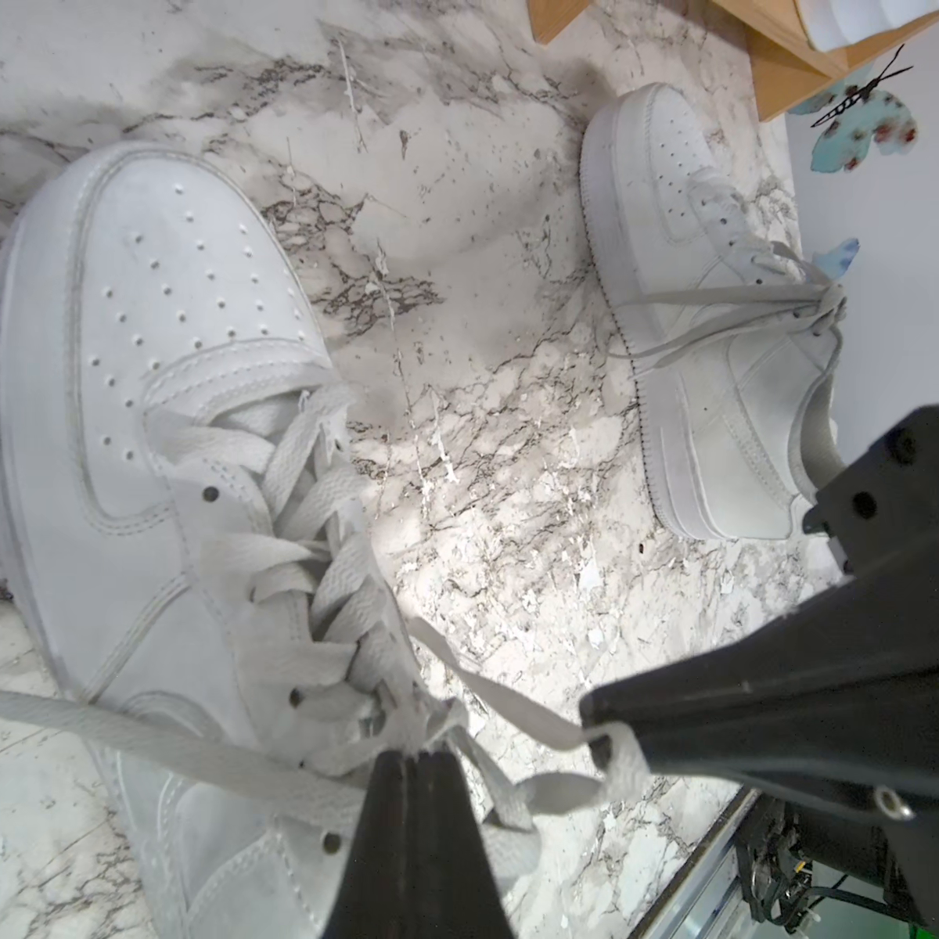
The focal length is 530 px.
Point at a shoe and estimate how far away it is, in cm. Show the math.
Pixel: (724, 321)
Endpoints: (673, 89), (781, 538)
Size in pixels = sqrt((781 - 673)^2 + (538 - 89)^2) = 462 px
Actual size ≈ 26.5 cm
Distance from the camera = focal length * actual size / size in pixels = 530 * 26.5 / 462 = 30.4 cm
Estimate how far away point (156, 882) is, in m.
0.124
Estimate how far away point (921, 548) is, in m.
0.095
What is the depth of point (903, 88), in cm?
56.4
